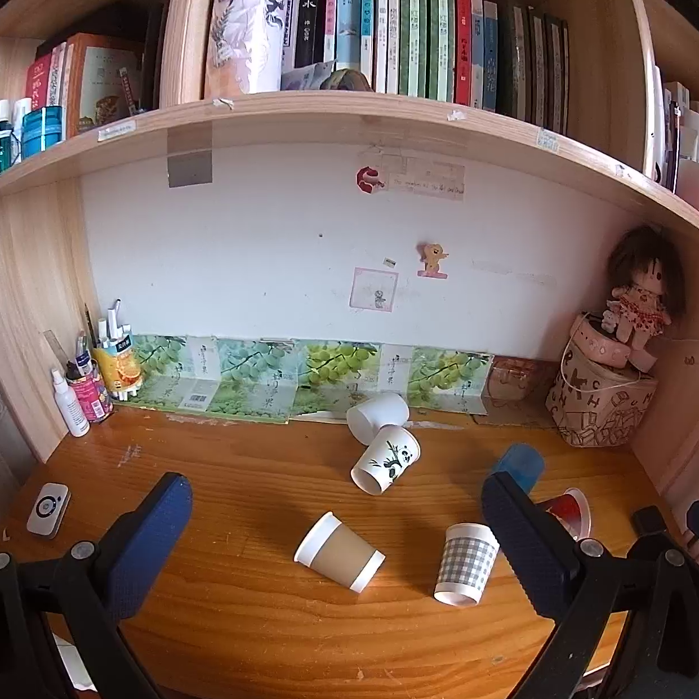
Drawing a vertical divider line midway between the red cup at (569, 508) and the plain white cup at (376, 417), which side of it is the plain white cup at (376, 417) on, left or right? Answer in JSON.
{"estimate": "left"}

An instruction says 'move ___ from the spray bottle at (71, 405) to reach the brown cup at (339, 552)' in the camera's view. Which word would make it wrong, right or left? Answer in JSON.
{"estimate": "left"}

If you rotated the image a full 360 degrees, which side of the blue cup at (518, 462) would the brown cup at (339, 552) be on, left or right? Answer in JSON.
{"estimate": "left"}

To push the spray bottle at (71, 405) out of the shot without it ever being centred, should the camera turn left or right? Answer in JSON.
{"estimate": "right"}

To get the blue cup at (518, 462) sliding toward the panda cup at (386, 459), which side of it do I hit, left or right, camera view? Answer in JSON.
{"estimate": "right"}

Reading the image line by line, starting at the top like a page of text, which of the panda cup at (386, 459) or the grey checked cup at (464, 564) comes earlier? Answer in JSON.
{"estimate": "the panda cup"}

